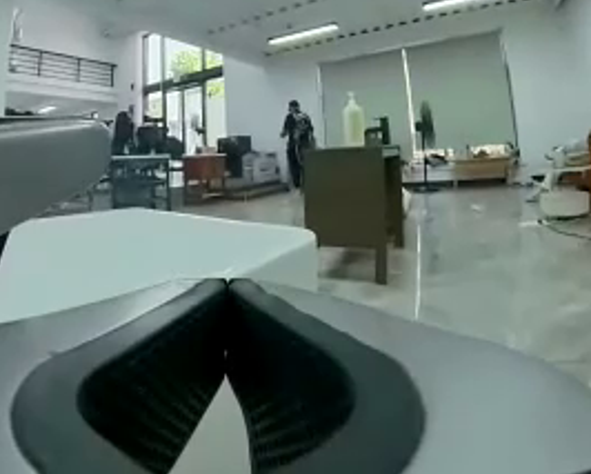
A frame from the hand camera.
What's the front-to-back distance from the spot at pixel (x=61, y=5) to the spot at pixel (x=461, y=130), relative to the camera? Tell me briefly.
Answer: Around 238 centimeters deeper.
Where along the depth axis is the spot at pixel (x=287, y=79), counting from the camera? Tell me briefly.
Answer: Around 489 centimeters.
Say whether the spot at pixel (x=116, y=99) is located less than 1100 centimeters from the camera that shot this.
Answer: Yes
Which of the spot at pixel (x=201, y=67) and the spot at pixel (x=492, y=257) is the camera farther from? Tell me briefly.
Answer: The spot at pixel (x=201, y=67), by depth.
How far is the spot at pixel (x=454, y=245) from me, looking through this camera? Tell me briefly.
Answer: Somewhere near 247 centimeters.
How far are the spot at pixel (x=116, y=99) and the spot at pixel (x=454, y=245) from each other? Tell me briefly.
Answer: About 502 centimeters, straight-line.
